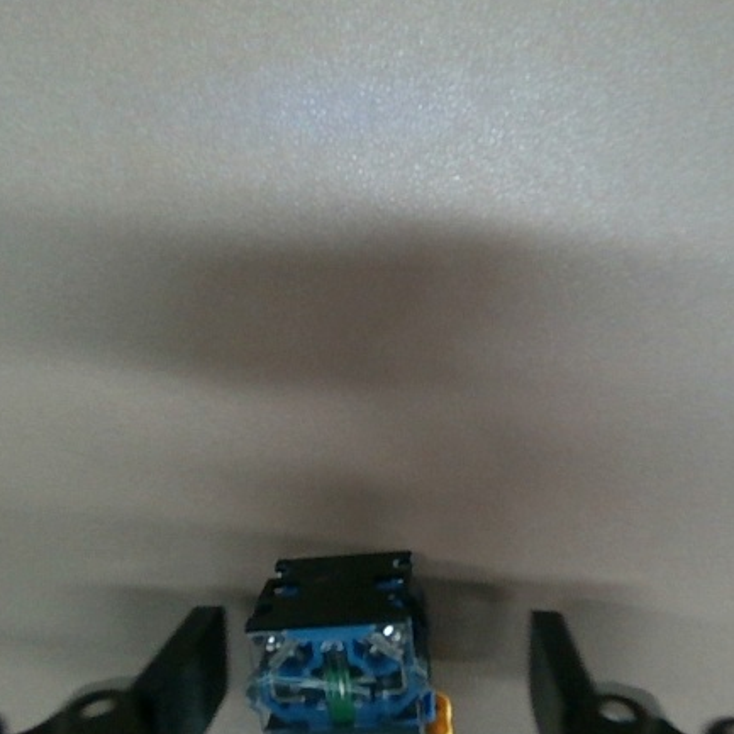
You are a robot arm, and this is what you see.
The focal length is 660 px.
1. Is the button located at x=339, y=685 inside 8.4 cm of the manipulator's finger tips? True or false?
True.
